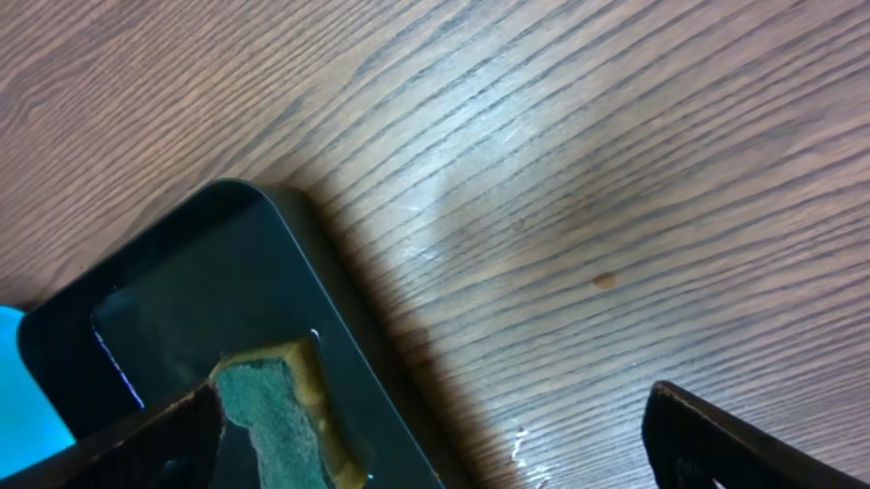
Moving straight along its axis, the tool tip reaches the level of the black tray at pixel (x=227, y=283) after 0.139 m.
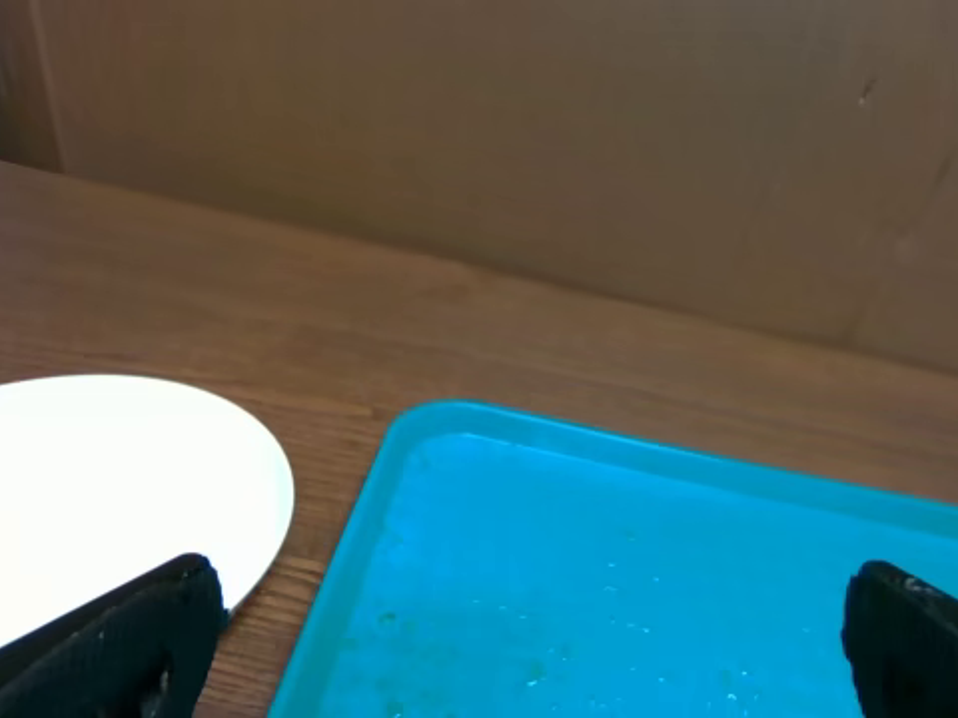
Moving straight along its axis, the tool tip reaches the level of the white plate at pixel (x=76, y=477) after 0.171 m.
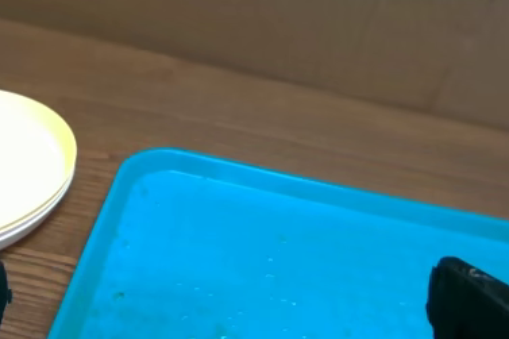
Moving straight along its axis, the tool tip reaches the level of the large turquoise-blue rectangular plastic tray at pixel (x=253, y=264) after 0.170 m.
